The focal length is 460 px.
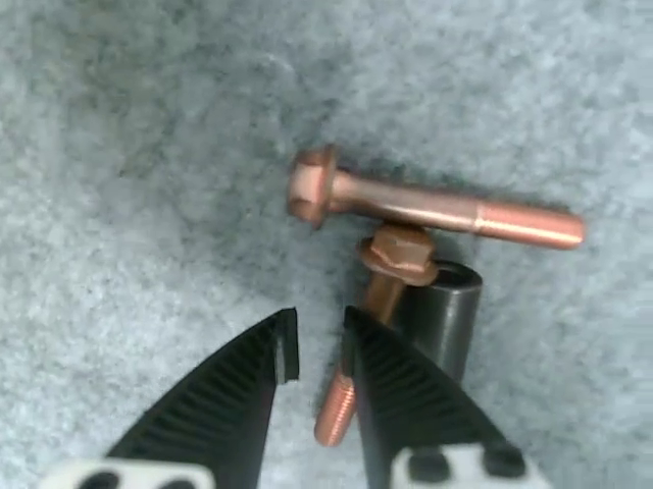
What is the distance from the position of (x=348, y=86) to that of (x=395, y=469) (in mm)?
83

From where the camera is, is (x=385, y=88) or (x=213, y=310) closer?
(x=385, y=88)

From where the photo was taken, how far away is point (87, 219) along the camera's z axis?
0.12m

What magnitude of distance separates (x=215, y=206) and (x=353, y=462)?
96 mm

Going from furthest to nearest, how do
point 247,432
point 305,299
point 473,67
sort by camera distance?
point 305,299 → point 473,67 → point 247,432

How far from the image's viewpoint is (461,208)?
0.366 feet

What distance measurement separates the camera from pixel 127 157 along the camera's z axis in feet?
0.39

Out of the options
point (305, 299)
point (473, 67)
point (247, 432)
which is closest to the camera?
point (247, 432)

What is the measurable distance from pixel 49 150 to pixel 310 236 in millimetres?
71

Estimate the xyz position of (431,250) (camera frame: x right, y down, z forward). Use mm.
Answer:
(25, 1, 109)

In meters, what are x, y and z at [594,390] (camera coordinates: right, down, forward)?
(0.082, 0.044, 0.140)

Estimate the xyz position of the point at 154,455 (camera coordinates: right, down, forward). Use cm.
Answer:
(-2.8, 3.5, 7.7)

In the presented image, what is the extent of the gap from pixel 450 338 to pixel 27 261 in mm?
118

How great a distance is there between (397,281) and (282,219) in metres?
0.04

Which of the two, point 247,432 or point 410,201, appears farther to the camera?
point 410,201

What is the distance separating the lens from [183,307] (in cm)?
13.4

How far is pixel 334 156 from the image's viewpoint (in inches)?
4.06

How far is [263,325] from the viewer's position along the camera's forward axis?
114 mm

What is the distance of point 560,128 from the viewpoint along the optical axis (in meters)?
0.11

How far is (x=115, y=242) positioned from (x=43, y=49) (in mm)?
50

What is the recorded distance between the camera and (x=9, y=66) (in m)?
0.11

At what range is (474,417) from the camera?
8.3 centimetres

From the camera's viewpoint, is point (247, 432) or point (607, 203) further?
point (607, 203)
